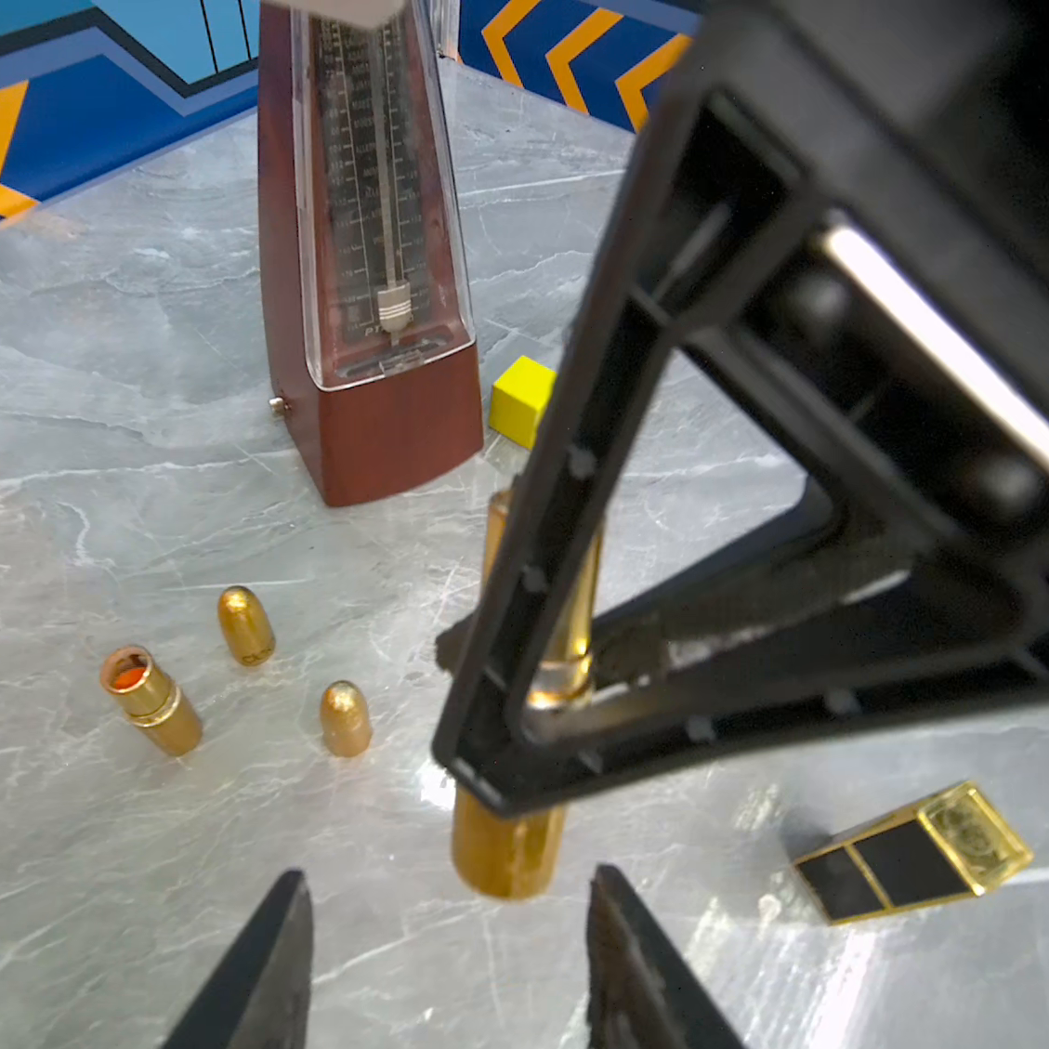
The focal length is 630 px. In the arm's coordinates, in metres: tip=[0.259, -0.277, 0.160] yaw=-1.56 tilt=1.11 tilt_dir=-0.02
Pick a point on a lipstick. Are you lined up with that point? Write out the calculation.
Lipstick: pixel (508, 849)
Spot straight below the gripper: (454, 898)
Gap right in the picture ≈ 0.008 m
Gap up in the picture ≈ 0.006 m
Picture right, in the arm's axes = (cos(yaw), sin(yaw)) = (cos(-1.56), sin(-1.56)) = (0.011, -1.000)
Picture up, in the arm's axes = (-sin(yaw), cos(yaw)) = (1.000, 0.011)
Move = gap right × picture right + gap up × picture up = 0.008 × (0.011, -1.000) + 0.006 × (1.000, 0.011) = (0.006, -0.008) m
New position = tip + move = (0.259, -0.277) + (0.006, -0.008) = (0.265, -0.285) m
Distance to move = √(0.006² + (-0.008)²) = 0.010 m
Lined up (within 0.02 m)? 0.010 < 0.02, so yes
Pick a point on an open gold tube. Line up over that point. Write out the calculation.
Open gold tube: pixel (150, 700)
Spot straight below the gripper: (454, 898)
Gap right in the picture ≈ -0.097 m
Gap up in the picture ≈ 0.071 m
Picture right, in the arm's axes = (cos(yaw), sin(yaw)) = (cos(-1.56), sin(-1.56)) = (0.011, -1.000)
Picture up, in the arm's axes = (-sin(yaw), cos(yaw)) = (1.000, 0.011)
Move = gap right × picture right + gap up × picture up = -0.097 × (0.011, -1.000) + 0.071 × (1.000, 0.011) = (0.070, 0.098) m
New position = tip + move = (0.259, -0.277) + (0.070, 0.098) = (0.329, -0.179) m
Distance to move = √(0.070² + 0.098²) = 0.120 m
Lined up before the move (within 0.02 m)? 0.120 ≥ 0.02, so no
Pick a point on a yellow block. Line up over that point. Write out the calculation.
Yellow block: pixel (521, 401)
Spot straight below the gripper: (454, 898)
Gap right in the picture ≈ 0.043 m
Gap up in the picture ≈ 0.234 m
Picture right, in the arm's axes = (cos(yaw), sin(yaw)) = (cos(-1.56), sin(-1.56)) = (0.011, -1.000)
Picture up, in the arm's axes = (-sin(yaw), cos(yaw)) = (1.000, 0.011)
Move = gap right × picture right + gap up × picture up = 0.043 × (0.011, -1.000) + 0.234 × (1.000, 0.011) = (0.234, -0.040) m
New position = tip + move = (0.259, -0.277) + (0.234, -0.040) = (0.493, -0.317) m
Distance to move = √(0.234² + (-0.040)²) = 0.237 m
Lined up before the move (within 0.02 m)? 0.237 ≥ 0.02, so no
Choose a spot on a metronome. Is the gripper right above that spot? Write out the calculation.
Metronome: pixel (362, 291)
Spot straight below the gripper: (454, 898)
Gap right in the picture ≈ -0.034 m
Gap up in the picture ≈ 0.216 m
Picture right, in the arm's axes = (cos(yaw), sin(yaw)) = (cos(-1.56), sin(-1.56)) = (0.011, -1.000)
Picture up, in the arm's axes = (-sin(yaw), cos(yaw)) = (1.000, 0.011)
Move = gap right × picture right + gap up × picture up = -0.034 × (0.011, -1.000) + 0.216 × (1.000, 0.011) = (0.216, 0.036) m
New position = tip + move = (0.259, -0.277) + (0.216, 0.036) = (0.475, -0.241) m
Distance to move = √(0.216² + 0.036²) = 0.219 m
Lined up (within 0.02 m)? 0.219 ≥ 0.02, so no
